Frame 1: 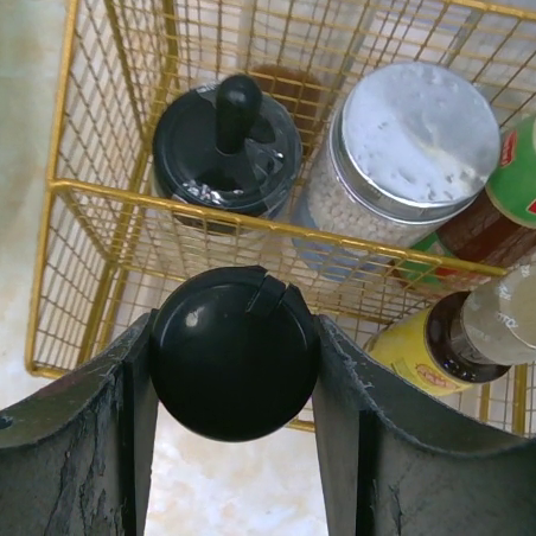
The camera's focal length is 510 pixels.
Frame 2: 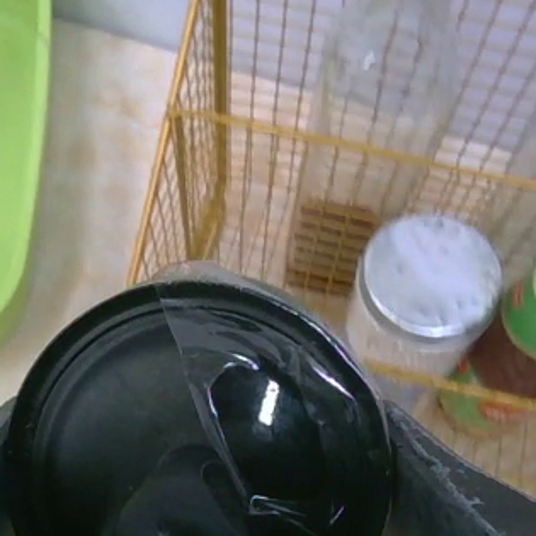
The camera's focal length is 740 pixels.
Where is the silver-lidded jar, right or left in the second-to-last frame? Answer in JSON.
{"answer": "right"}

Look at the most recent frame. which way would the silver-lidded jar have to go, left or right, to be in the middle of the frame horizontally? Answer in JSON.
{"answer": "left"}

